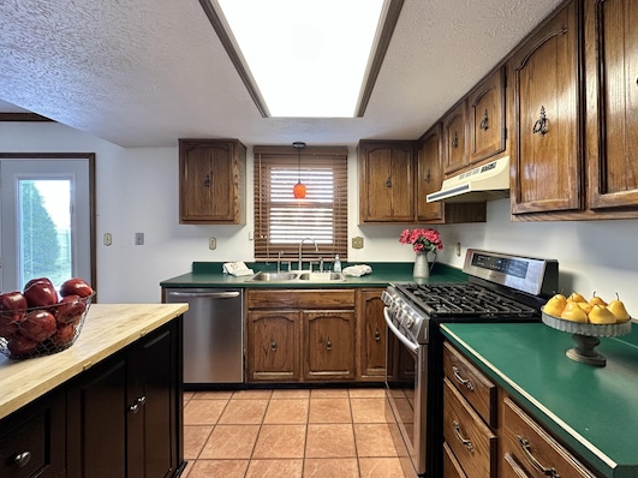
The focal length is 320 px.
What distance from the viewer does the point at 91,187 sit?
10.6ft

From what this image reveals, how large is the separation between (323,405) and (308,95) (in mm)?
2190

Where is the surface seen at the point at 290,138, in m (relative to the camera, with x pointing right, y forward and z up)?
(-0.25, 2.86, 0.90)

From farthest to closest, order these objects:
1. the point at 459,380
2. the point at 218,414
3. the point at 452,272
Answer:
the point at 452,272
the point at 218,414
the point at 459,380

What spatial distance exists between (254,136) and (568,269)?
242 cm

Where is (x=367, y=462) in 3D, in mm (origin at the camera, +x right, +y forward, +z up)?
(278, 1849, -1270)

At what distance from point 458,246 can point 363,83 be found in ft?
5.72

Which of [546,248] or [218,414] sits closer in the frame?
[546,248]

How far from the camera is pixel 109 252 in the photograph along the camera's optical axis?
3.30m

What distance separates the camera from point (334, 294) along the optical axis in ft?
8.72

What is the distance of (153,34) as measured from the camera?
1.33 m

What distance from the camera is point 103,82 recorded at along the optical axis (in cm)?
181

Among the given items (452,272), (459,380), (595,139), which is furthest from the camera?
(452,272)

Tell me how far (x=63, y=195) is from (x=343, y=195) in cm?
276

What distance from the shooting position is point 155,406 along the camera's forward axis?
1.49 m

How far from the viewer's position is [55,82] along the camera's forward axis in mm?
1799

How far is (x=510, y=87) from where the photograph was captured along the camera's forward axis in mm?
1449

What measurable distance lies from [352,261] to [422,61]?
6.68ft

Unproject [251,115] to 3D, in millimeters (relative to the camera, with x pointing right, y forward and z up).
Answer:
(-470, 2266, 875)

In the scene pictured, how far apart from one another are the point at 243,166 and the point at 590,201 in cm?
269

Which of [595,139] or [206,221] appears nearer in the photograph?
[595,139]

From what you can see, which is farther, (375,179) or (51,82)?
(375,179)

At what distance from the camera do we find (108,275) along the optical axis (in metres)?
3.31
